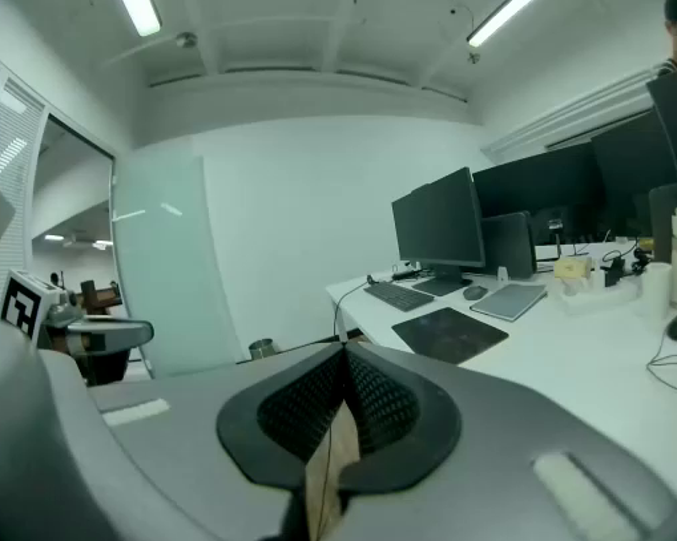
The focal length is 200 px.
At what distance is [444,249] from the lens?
0.70 meters

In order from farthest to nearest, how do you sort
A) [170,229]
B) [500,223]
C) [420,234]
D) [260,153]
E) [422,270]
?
[260,153], [170,229], [422,270], [420,234], [500,223]

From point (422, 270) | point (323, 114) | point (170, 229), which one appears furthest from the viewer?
point (323, 114)

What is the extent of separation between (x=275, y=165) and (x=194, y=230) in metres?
1.08

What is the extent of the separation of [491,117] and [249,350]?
4936 mm

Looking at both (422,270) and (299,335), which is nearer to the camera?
(422,270)

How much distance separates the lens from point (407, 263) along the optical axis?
4.587ft

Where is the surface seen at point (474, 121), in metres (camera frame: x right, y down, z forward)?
(2.577, -2.748, 2.702)

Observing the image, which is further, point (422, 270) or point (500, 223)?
point (422, 270)

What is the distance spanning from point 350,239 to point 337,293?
3.494ft

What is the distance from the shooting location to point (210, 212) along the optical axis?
1781mm

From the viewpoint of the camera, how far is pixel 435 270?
2.935 ft

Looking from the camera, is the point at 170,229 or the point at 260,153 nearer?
the point at 170,229

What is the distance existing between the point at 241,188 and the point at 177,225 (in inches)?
29.69

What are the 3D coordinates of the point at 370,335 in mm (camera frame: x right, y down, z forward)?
(92, 192, 576)

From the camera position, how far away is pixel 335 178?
6.771 feet

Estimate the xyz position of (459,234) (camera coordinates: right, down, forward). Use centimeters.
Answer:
(41.3, -11.5, 61.0)

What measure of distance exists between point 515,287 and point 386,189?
1955 mm

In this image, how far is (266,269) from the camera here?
1918 mm

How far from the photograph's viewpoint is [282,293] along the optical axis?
1.96 metres

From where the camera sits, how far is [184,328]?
1.70 meters

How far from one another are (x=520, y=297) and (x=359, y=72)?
3603 mm

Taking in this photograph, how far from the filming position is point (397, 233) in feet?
3.43
